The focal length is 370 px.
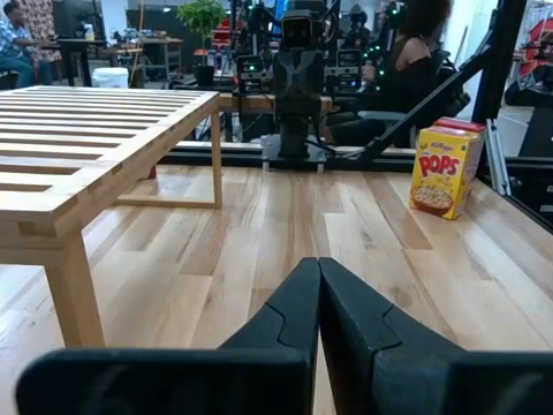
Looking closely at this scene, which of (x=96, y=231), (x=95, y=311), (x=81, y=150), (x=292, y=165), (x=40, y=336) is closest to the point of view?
(x=95, y=311)

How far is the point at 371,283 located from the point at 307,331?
14.14 inches

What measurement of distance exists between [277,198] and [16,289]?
1.202 feet

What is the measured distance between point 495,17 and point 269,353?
778mm

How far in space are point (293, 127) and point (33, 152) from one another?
52.2 centimetres

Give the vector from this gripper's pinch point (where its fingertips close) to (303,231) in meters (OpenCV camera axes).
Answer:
(0.024, 0.013, 0.403)

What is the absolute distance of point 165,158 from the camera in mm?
774

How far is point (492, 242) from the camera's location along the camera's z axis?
491mm

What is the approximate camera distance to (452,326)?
34.1 cm

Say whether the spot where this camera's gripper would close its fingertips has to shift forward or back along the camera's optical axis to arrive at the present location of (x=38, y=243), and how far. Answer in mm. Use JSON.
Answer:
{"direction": "forward", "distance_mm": 58}

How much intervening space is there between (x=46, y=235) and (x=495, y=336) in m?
0.359

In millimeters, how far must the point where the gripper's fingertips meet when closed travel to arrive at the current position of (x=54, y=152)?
212

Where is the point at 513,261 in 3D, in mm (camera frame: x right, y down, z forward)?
(293, 66, 449)

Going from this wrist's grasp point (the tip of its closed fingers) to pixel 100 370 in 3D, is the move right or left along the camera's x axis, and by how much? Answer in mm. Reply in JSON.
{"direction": "left", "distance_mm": 30}

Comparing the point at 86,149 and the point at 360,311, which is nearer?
the point at 360,311

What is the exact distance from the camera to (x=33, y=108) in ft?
1.216

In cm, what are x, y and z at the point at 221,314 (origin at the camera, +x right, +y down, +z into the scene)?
(-5.2, 10.1, 35.5)

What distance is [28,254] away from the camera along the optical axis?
169 millimetres

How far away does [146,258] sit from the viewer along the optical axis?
44.1 centimetres

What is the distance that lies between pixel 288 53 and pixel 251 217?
0.829 feet

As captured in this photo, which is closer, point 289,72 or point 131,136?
point 131,136

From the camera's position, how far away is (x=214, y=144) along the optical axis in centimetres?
53.4

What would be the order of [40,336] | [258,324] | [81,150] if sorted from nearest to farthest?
[258,324]
[81,150]
[40,336]

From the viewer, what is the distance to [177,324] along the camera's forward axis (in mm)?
340

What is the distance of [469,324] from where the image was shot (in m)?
0.345

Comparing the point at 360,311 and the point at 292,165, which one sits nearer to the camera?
the point at 360,311

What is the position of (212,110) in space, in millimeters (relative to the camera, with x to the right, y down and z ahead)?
(-84, -128, 495)
